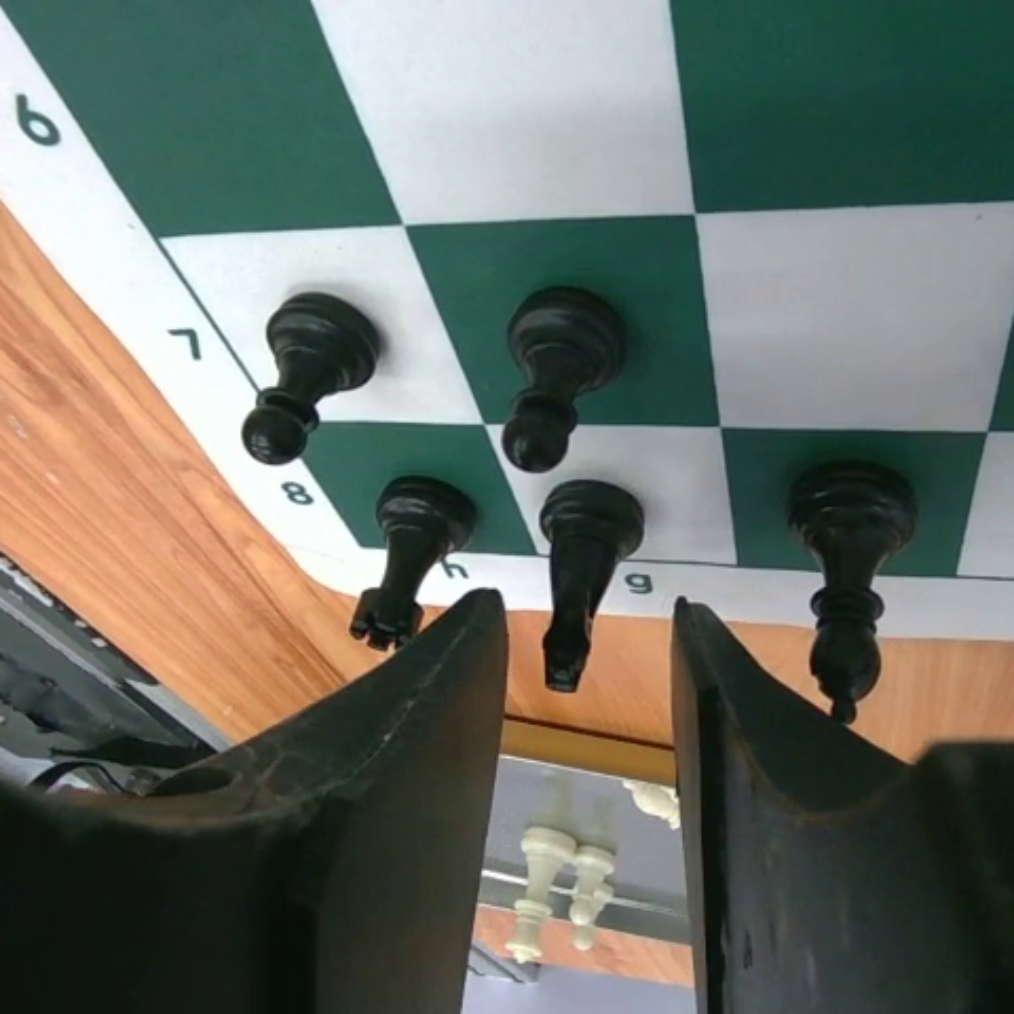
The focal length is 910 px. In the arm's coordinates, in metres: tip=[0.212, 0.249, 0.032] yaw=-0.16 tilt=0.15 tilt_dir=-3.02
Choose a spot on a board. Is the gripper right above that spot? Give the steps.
Board: at (856, 189)
Going straight down, the gripper lands at: (584, 611)
Offset right in the image ~ 0.030 m
Offset up in the image ~ 0.071 m
Image right, in the arm's axes = (cos(yaw), sin(yaw)) = (cos(-0.16), sin(-0.16)) = (0.987, -0.159)
Image up, in the arm's axes = (-sin(yaw), cos(yaw)) = (0.159, 0.987)
Move = offset right * image right + offset up * image up = 0.030 * (0.987, -0.159) + 0.071 * (0.159, 0.987) = (0.041, 0.065) m
Target = tip + move = (0.212, 0.249) + (0.041, 0.065) = (0.253, 0.314) m
Distance to move = sqrt(0.041**2 + 0.065**2) = 0.077 m
Lined up (within 0.02 m)? 0.077 >= 0.02, so no
